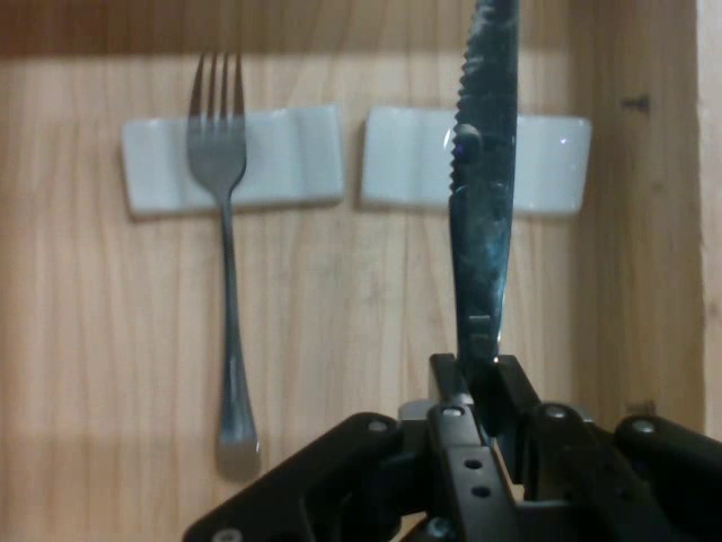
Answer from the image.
Q1. whether point (266, 77) is farther from the viewer than point (377, 454)
A1. Yes

Q2. Camera-to-fork at (218, 156) range (inches)?
A2. 12.9 inches

Q3. What is the true 3D distance from the fork at (218, 156) to point (525, 94) (inches)?
A3. 6.1 inches

Q4. Point (368, 63) and point (266, 77): distance (inches)?
A4. 2.1 inches

Q5. Checking: how far is point (331, 328) from point (322, 78) (inches)?
A5. 5.0 inches

Q6. how far away is point (635, 248) from the camera in this shot
Give it in inches.
A6. 12.3 inches

Q7. Estimate how far from the lens point (525, 94) is. Give it in inches.
A7. 13.6 inches

